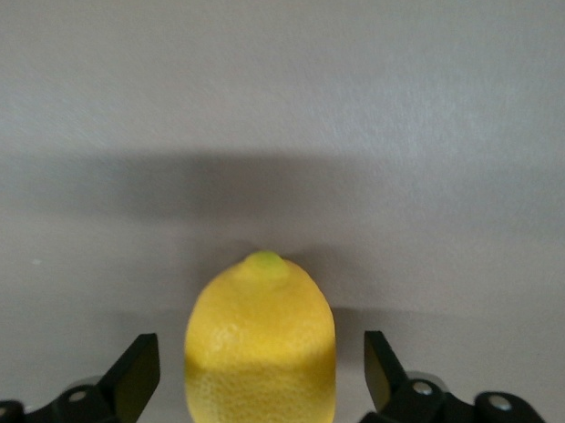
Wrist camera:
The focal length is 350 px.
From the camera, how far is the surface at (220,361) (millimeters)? 123
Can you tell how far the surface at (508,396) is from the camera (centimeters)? 9.6
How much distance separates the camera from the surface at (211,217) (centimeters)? 16.6
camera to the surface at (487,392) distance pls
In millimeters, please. 100
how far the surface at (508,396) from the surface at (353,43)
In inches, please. 5.4
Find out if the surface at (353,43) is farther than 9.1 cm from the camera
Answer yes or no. yes
